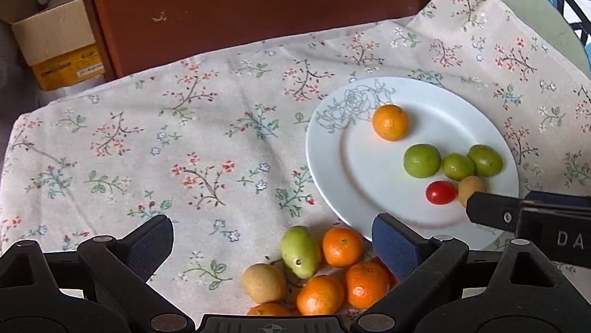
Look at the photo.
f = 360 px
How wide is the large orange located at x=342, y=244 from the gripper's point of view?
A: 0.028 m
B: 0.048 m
A
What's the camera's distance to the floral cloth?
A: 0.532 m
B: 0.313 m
B
